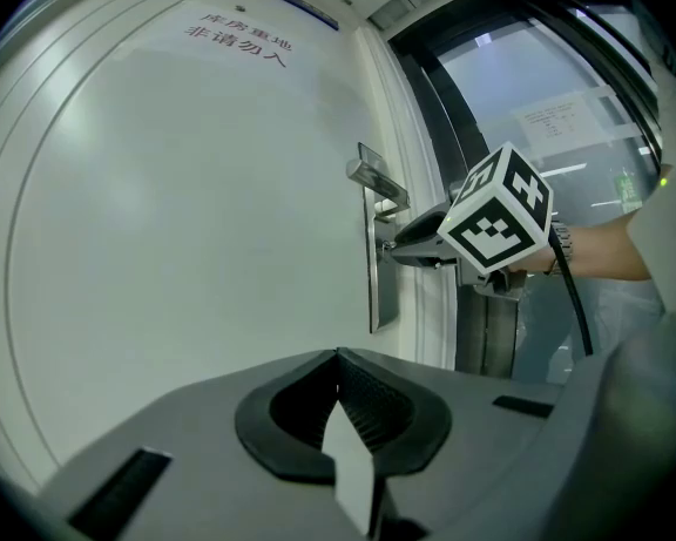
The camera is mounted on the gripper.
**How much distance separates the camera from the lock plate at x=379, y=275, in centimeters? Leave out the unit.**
27

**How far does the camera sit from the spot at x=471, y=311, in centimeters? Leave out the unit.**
46

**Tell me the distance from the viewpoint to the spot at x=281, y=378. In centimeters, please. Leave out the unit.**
7

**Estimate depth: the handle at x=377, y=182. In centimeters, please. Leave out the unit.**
20

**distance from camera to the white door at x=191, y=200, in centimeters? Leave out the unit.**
12

